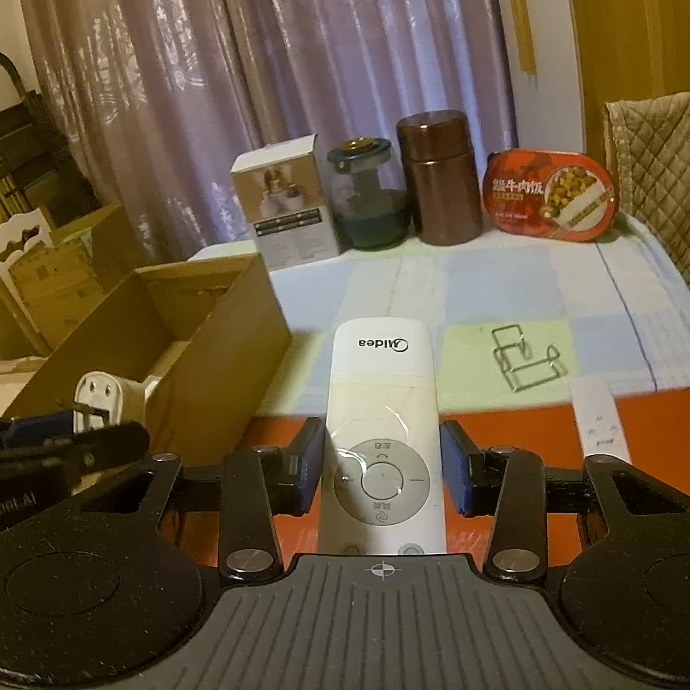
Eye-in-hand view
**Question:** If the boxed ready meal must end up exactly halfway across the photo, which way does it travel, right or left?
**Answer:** Left.

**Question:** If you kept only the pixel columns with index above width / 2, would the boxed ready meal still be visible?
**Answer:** Yes.

